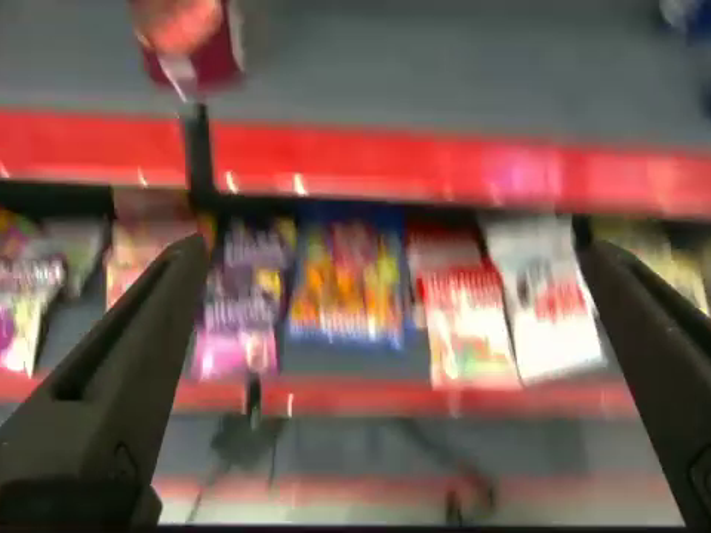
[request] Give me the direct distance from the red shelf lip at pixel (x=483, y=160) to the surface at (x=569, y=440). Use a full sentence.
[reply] The distance separating the red shelf lip at pixel (x=483, y=160) and the surface at (x=569, y=440) is roughly 914 millimeters.
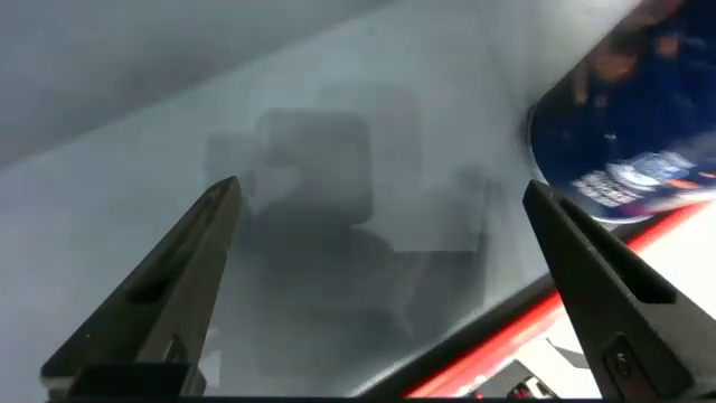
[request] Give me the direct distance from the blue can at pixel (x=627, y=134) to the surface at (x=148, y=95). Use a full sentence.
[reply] The distance separating the blue can at pixel (x=627, y=134) and the surface at (x=148, y=95) is roughly 177 millimeters.
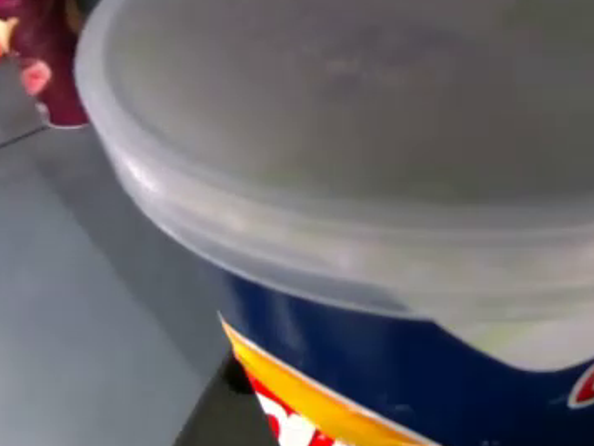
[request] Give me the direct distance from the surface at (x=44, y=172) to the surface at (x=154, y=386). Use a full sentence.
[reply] The distance separating the surface at (x=44, y=172) and the surface at (x=154, y=386) is roughly 243 millimeters.
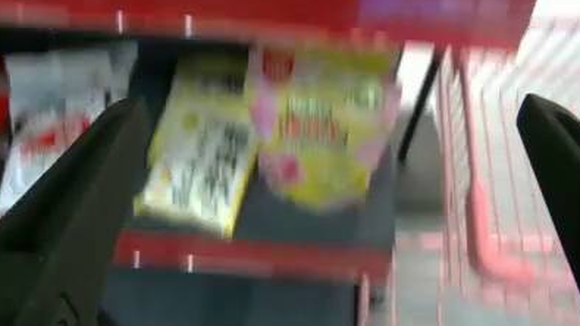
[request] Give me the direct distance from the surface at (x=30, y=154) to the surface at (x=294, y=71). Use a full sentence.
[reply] The distance separating the surface at (x=30, y=154) and the surface at (x=294, y=71) is roughly 365 millimeters.
